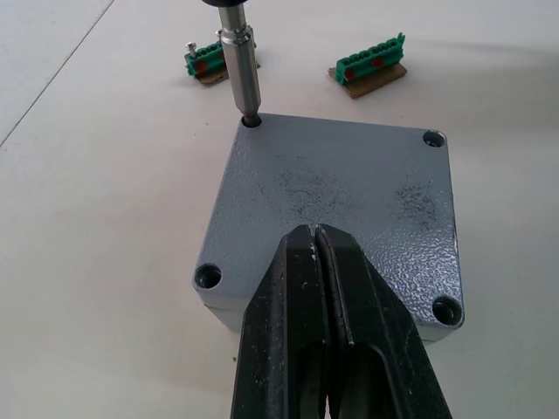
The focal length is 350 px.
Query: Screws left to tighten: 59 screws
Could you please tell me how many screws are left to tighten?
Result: 59 screws
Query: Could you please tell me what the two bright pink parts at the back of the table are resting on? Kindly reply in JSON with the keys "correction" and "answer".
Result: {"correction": "The two parts at the back are green, not bright pink.", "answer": "They are resting on small brown pieces."}
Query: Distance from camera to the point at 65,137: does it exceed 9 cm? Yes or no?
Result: Yes
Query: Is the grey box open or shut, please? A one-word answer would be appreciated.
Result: Shut
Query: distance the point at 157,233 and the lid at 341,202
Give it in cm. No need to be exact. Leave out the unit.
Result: 9
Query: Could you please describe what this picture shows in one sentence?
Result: A dark gripper and a metal driver-like tool are positioned over a grey box with holes at its corners, with two green parts resting on a pale surface behind it.
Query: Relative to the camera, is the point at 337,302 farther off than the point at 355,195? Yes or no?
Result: No
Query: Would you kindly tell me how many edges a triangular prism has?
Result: Nine edges
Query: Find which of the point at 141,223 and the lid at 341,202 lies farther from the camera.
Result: point at 141,223
